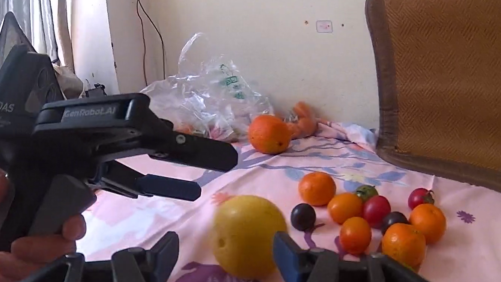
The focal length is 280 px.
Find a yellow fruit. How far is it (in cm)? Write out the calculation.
Position in the image: (246, 222)
Edges: (234, 275), (259, 196)
Size in the image = sqrt((259 - 234)^2 + (275 - 196)^2) = 83 px
Physical size: about 6.1 cm
Distance = focal length * physical size / size in the image = 280 * 6.1 / 83 = 20.6 cm
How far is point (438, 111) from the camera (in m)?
0.358
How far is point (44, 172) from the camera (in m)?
0.159
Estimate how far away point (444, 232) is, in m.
0.189
